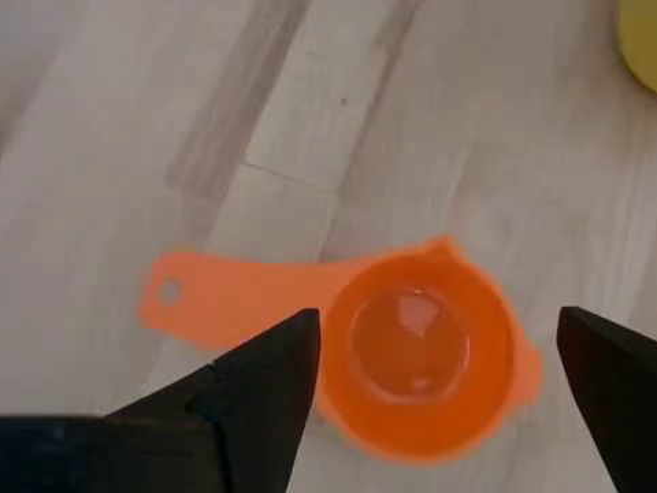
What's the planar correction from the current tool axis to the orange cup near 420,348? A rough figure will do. Move 0 cm left and 5 cm down to align with the orange cup near 420,348.
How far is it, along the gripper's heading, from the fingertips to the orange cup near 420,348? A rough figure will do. It's 6 cm.
